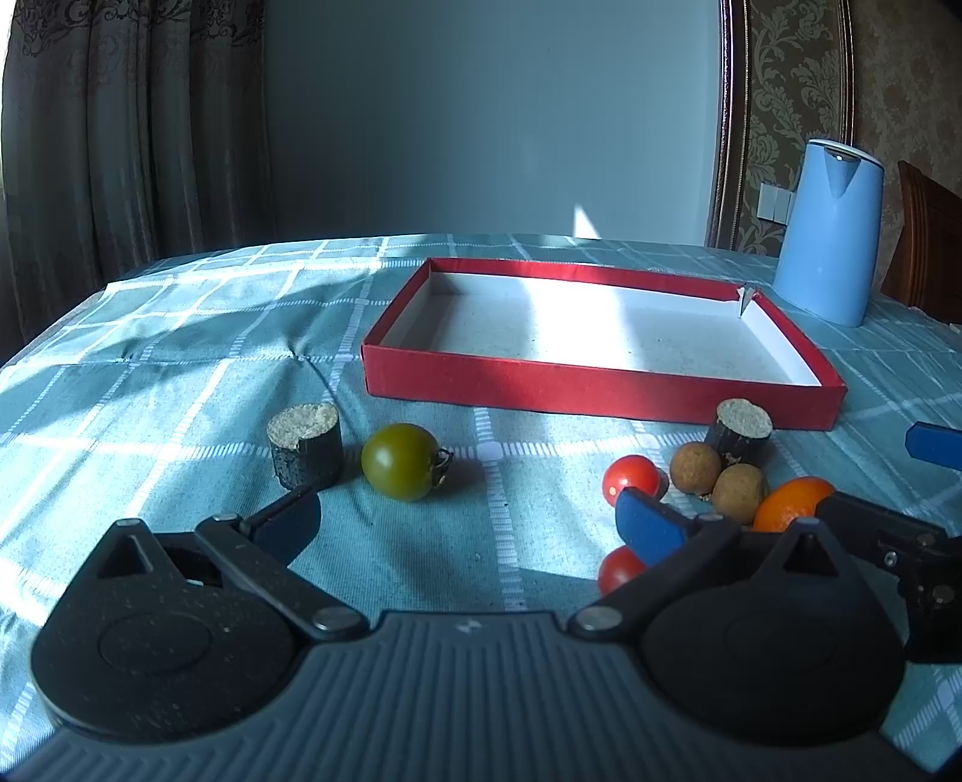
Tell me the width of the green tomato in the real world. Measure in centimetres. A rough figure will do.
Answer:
3 centimetres
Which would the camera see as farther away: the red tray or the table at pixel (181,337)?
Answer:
The table
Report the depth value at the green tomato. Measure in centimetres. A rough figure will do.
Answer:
18 centimetres
